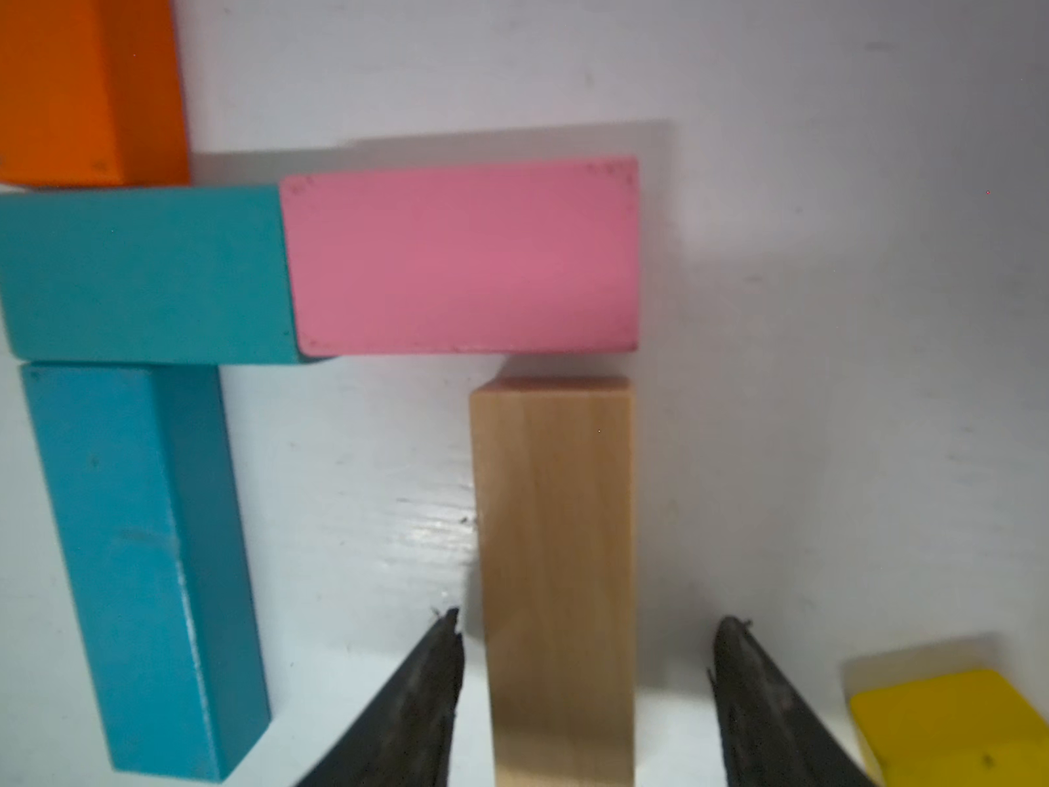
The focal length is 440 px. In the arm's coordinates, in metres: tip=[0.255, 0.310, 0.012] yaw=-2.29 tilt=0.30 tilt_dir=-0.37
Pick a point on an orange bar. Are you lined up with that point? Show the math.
Orange bar: at (73, 88)
Where the gripper would land: (597, 647)
Gap right in the image ≈ -0.089 m
Gap up in the image ≈ 0.100 m
Image right, in the arm's axes = (cos(yaw), sin(yaw)) = (cos(-2.29), sin(-2.29)) = (-0.659, -0.752)
Image up, in the arm's axes = (-sin(yaw), cos(yaw)) = (0.752, -0.659)
Move = gap right × image right + gap up × image up = -0.089 × (-0.659, -0.752) + 0.100 × (0.752, -0.659) = (0.134, 0.001) m
Target = tip + move = (0.255, 0.310) + (0.134, 0.001) = (0.389, 0.311) m
Length of the move = √(0.134² + 0.001²) = 0.134 m
Lined up (within 0.02 m)? 0.134 ≥ 0.02, so no
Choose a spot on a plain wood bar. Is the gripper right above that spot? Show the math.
Plain wood bar: at (554, 544)
Where the gripper would land: (597, 647)
Gap right in the image ≈ -0.008 m
Gap up in the image ≈ 0.026 m
Image right, in the arm's axes = (cos(yaw), sin(yaw)) = (cos(-2.29), sin(-2.29)) = (-0.659, -0.752)
Image up, in the arm's axes = (-sin(yaw), cos(yaw)) = (0.752, -0.659)
Move = gap right × image right + gap up × image up = -0.008 × (-0.659, -0.752) + 0.026 × (0.752, -0.659) = (0.025, -0.011) m
Target = tip + move = (0.255, 0.310) + (0.025, -0.011) = (0.280, 0.299) m
Length of the move = √(0.025² + (-0.011)²) = 0.027 m
Lined up (within 0.02 m)? 0.027 ≥ 0.02, so no
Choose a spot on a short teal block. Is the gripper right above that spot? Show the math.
Short teal block: at (143, 271)
Where the gripper would land: (597, 647)
Gap right in the image ≈ -0.082 m
Gap up in the image ≈ 0.072 m
Image right, in the arm's axes = (cos(yaw), sin(yaw)) = (cos(-2.29), sin(-2.29)) = (-0.659, -0.752)
Image up, in the arm's axes = (-sin(yaw), cos(yaw)) = (0.752, -0.659)
Move = gap right × image right + gap up × image up = -0.082 × (-0.659, -0.752) + 0.072 × (0.752, -0.659) = (0.108, 0.014) m
Target = tip + move = (0.255, 0.310) + (0.108, 0.014) = (0.363, 0.324) m
Length of the move = √(0.108² + 0.014²) = 0.109 m
Lined up (within 0.02 m)? 0.109 ≥ 0.02, so no
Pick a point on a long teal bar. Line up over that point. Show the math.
Long teal bar: at (143, 559)
Where the gripper would land: (597, 647)
Gap right in the image ≈ -0.094 m
Gap up in the image ≈ 0.018 m
Image right, in the arm's axes = (cos(yaw), sin(yaw)) = (cos(-2.29), sin(-2.29)) = (-0.659, -0.752)
Image up, in the arm's axes = (-sin(yaw), cos(yaw)) = (0.752, -0.659)
Move = gap right × image right + gap up × image up = -0.094 × (-0.659, -0.752) + 0.018 × (0.752, -0.659) = (0.075, 0.059) m
Target = tip + move = (0.255, 0.310) + (0.075, 0.059) = (0.330, 0.369) m
Length of the move = √(0.075² + 0.059²) = 0.095 m
Lined up before moving (within 0.02 m)? 0.095 ≥ 0.02, so no
